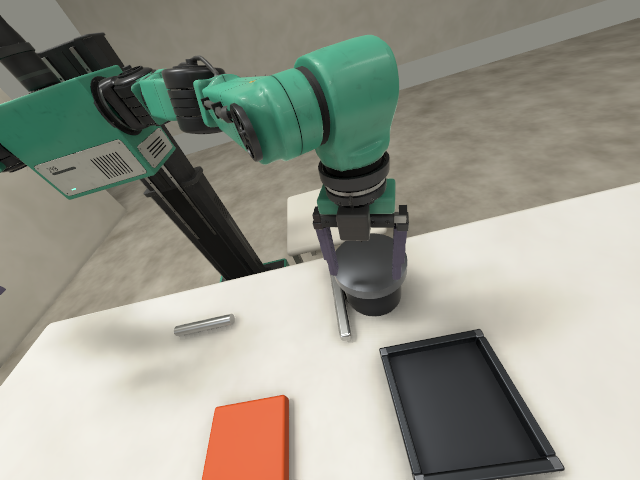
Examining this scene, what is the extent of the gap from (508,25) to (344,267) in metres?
6.354

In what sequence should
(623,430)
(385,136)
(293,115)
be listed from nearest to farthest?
(293,115) < (385,136) < (623,430)

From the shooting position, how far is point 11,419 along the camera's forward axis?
1.599 feet

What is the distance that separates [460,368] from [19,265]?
292.8cm

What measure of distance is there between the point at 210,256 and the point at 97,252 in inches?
86.37

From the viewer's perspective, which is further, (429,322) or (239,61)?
(239,61)

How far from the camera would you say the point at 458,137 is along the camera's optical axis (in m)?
2.226

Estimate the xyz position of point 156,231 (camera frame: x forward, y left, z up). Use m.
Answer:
(2.388, 1.637, 0.085)

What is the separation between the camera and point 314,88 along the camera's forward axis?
0.525 ft

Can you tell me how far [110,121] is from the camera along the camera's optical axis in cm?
49.7

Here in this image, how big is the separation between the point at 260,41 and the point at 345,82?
17.071ft

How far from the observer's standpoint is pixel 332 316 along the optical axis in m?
0.472

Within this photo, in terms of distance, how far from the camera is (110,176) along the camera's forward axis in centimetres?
57.9

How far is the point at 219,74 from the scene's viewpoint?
1.041ft

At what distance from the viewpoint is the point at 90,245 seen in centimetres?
238.3

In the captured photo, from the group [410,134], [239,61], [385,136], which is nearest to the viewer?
[385,136]

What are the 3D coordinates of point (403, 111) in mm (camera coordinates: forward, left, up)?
(2951, -1033, 1590)

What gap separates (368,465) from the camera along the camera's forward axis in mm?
313

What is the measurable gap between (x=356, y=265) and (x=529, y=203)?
5.495ft

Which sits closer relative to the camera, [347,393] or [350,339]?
[347,393]

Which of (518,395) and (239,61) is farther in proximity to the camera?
(239,61)

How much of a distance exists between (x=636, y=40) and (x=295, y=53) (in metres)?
4.441

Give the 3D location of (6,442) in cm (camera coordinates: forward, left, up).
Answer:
(45.6, 59.9, -38.7)
